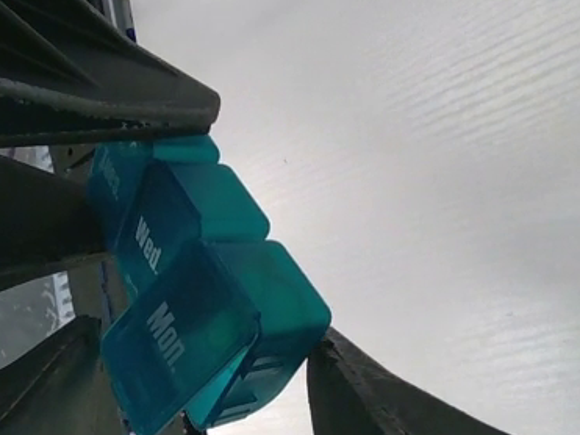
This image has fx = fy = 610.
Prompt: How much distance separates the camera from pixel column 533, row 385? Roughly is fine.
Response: Approximately 24 cm

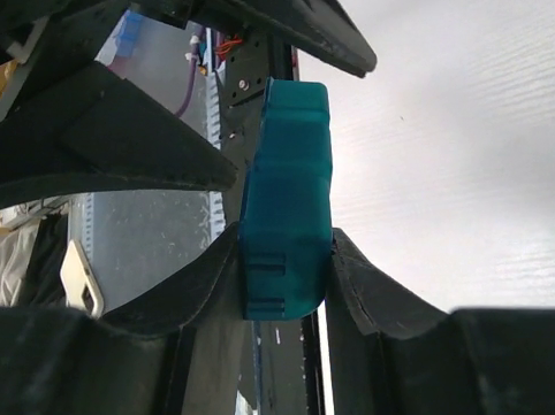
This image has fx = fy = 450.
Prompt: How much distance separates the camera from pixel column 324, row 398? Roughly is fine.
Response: Approximately 37 cm

